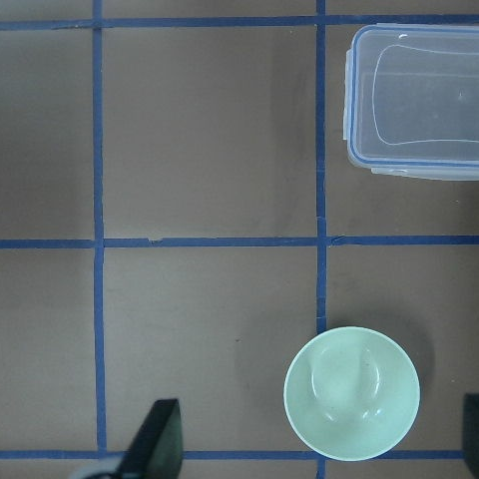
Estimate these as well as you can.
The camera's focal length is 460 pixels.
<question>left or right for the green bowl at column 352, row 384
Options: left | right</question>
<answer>right</answer>
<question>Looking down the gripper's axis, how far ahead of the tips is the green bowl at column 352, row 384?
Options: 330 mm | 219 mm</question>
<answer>330 mm</answer>
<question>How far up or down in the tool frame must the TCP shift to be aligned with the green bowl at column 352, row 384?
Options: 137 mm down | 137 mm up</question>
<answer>137 mm down</answer>
